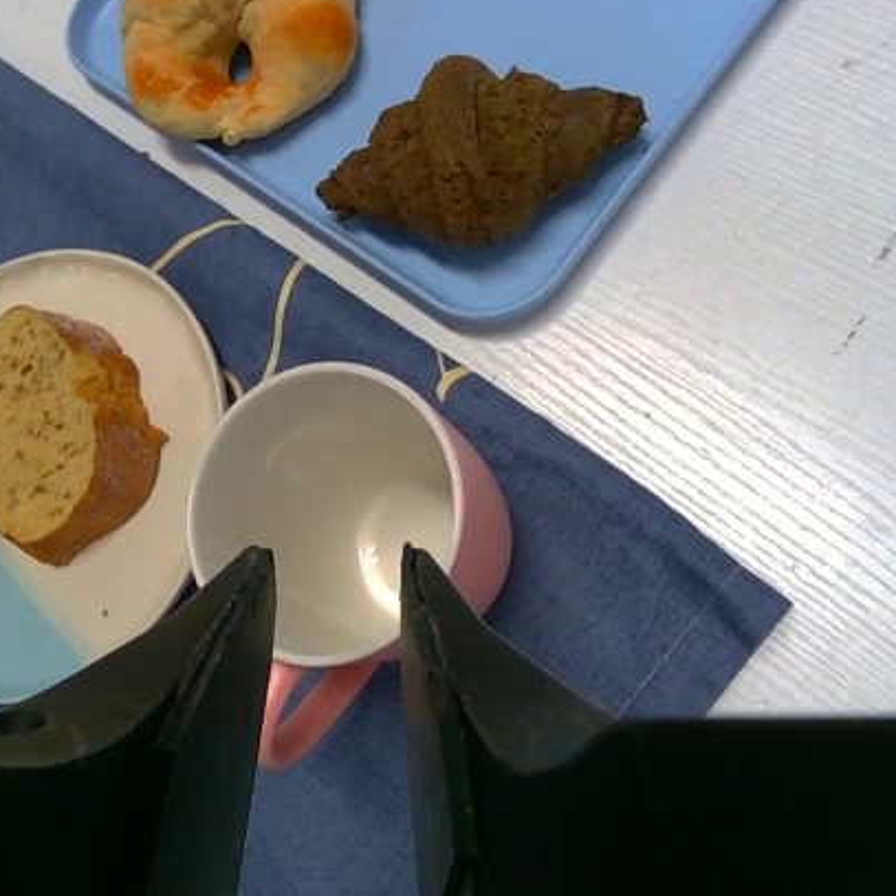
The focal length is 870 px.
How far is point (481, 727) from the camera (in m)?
0.075
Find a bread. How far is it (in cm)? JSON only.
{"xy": [67, 443], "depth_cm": 36.2}
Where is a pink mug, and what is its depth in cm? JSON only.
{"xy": [331, 470], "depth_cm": 27.6}
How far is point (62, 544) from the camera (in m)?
0.366
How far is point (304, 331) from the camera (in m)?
0.358
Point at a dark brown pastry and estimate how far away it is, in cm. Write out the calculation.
Position in the image: (463, 164)
Opposite edges: (424, 82), (536, 216)
Apparent size = √((536 - 424)² + (216 - 82)²) = 175 px
Real size ≈ 6.4 cm
Distance = focal length · real size / apparent size = 870 · 6.4 / 175 = 31.8 cm
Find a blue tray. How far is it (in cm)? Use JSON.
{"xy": [648, 14], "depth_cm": 33.7}
